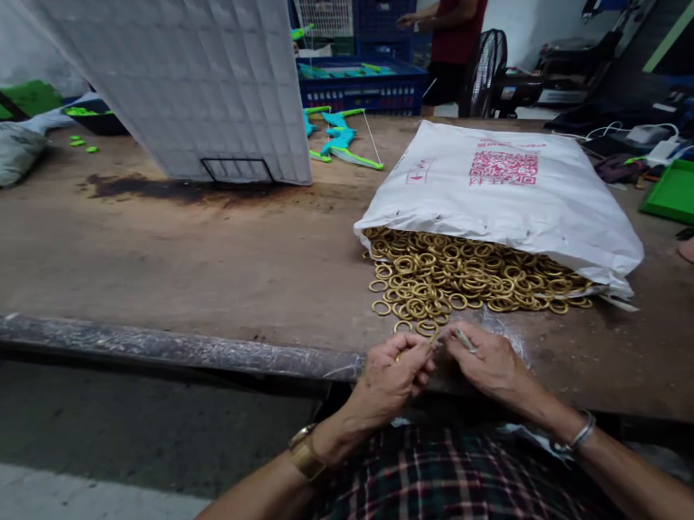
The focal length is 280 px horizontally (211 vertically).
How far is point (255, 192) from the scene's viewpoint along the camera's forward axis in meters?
0.68

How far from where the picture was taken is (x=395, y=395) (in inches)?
10.62

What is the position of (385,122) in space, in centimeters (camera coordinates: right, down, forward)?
(14.4, -69.3, 98.6)

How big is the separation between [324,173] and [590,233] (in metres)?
0.61

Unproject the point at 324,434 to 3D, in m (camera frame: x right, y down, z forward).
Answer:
(-0.018, 0.203, 0.270)

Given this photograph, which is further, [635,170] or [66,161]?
[66,161]

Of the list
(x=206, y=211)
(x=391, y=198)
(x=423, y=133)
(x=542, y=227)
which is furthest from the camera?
(x=423, y=133)

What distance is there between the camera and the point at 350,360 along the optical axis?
0.37 m

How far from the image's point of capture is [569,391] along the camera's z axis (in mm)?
326

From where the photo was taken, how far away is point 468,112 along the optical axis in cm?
101.1

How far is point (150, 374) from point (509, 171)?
1.22m

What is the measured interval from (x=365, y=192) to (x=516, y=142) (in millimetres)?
560

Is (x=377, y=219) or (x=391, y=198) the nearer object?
(x=377, y=219)

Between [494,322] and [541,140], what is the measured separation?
831 millimetres

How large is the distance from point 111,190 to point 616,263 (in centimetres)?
107.8

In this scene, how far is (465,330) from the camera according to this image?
12.48 inches

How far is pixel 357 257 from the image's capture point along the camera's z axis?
1.652ft

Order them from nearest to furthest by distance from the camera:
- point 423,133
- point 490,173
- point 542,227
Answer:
point 542,227 → point 490,173 → point 423,133

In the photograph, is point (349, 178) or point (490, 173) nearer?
point (490, 173)

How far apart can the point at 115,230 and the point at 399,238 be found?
571mm

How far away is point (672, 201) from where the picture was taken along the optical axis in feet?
1.70

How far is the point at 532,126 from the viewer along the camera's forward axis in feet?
2.95

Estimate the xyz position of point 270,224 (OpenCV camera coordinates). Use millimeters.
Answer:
(-157, -99, 588)
